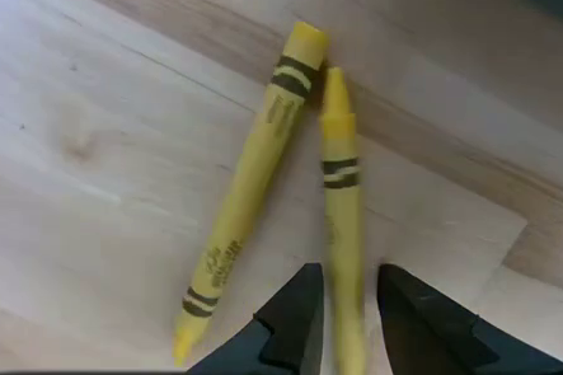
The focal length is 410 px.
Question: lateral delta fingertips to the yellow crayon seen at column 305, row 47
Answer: left: 0.5in

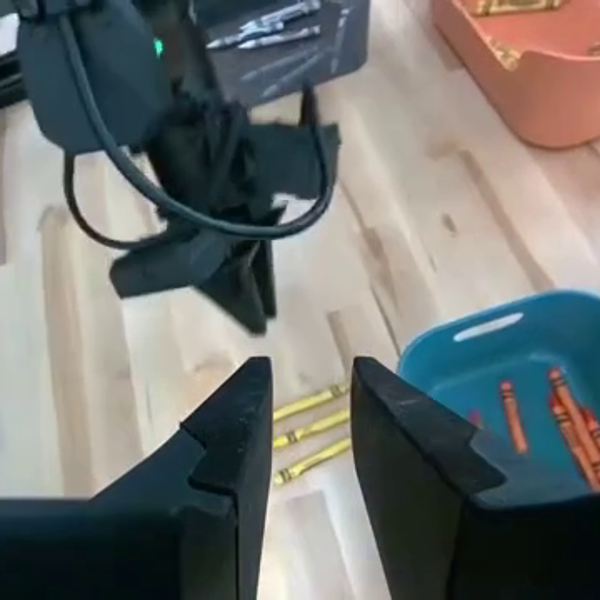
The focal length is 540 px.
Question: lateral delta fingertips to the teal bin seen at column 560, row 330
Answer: right: 7.5in

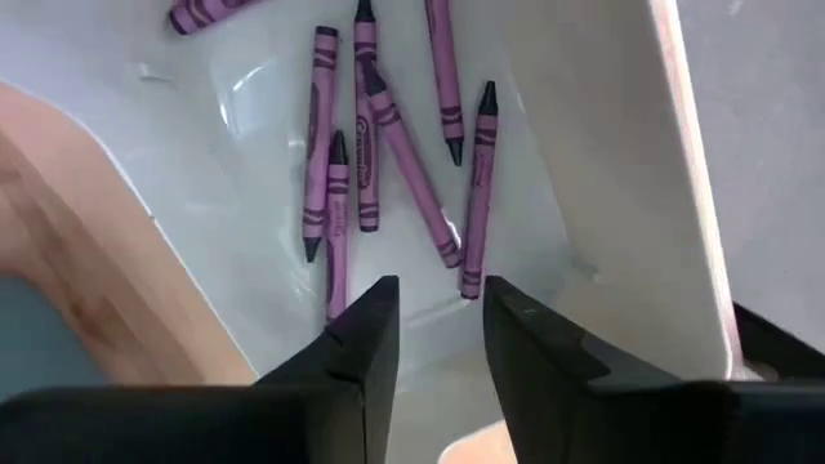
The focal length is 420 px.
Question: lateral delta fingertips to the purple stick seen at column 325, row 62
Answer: left: 1.7in

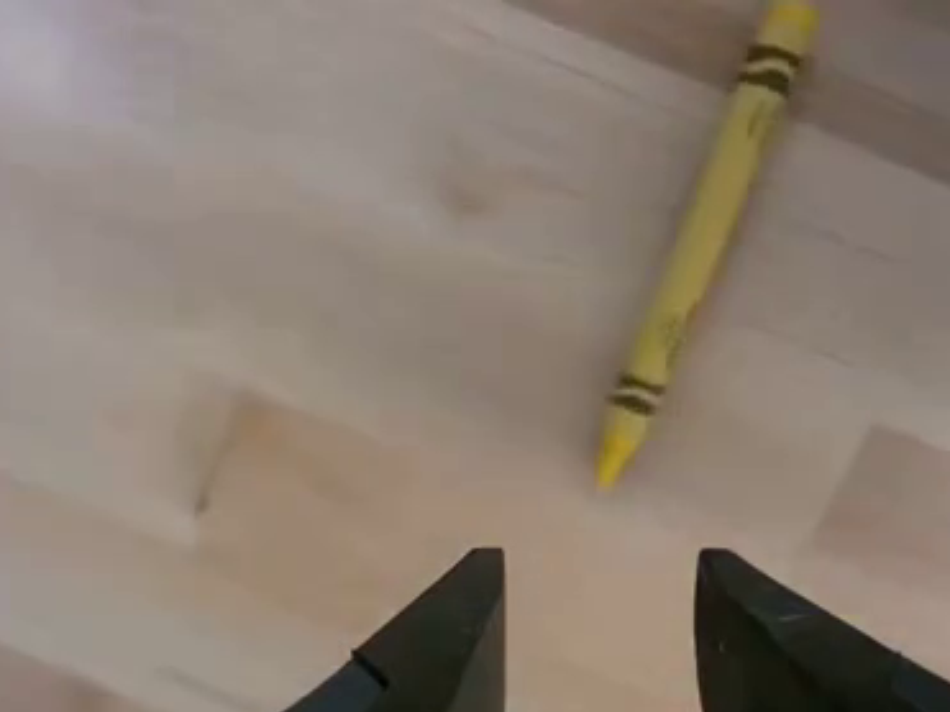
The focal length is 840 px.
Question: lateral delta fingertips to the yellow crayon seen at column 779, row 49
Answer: right: 1.2in

